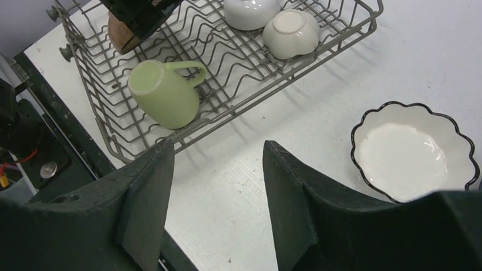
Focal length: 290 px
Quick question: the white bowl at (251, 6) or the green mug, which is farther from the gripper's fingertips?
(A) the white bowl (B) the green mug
A
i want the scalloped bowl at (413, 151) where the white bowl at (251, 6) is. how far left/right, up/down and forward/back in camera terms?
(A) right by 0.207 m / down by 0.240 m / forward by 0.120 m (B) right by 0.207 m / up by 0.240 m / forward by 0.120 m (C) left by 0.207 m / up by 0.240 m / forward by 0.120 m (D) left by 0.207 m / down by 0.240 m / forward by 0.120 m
C
